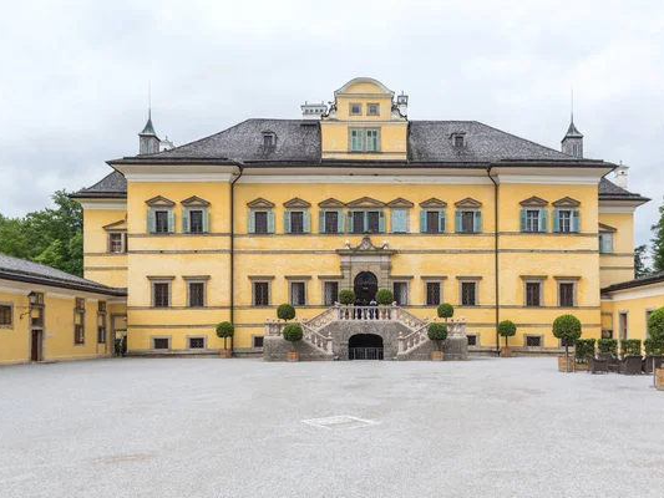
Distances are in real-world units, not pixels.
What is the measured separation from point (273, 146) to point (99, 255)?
1374cm

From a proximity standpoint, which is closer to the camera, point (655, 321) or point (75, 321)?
point (655, 321)

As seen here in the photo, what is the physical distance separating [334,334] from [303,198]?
967cm

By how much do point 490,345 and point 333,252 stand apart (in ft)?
36.4

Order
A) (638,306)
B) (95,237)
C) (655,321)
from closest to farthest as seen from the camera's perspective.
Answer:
(655,321), (638,306), (95,237)

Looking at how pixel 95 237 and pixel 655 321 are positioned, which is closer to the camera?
pixel 655 321

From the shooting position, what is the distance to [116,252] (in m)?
43.1

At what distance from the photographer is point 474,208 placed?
129ft

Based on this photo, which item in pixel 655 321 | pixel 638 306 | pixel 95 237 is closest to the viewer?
pixel 655 321

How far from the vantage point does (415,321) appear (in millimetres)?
34439

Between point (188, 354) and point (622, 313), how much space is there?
25.8 m

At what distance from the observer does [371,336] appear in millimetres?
36115

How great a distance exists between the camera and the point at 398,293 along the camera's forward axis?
39388mm

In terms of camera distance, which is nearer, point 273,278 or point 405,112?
point 273,278

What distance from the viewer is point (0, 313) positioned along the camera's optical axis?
29248 millimetres

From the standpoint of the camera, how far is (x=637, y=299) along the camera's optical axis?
116 feet

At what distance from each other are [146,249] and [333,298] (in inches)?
455

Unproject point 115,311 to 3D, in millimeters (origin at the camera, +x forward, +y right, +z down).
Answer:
(41006, -13717, 3983)

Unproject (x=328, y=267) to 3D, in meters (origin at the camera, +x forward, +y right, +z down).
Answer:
(39.17, -0.22, 1.10)

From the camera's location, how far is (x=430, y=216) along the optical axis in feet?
130

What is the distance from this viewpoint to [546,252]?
3856 centimetres

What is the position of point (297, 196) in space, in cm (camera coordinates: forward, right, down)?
(3943, -213, -325)

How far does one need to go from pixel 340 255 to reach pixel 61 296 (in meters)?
15.8
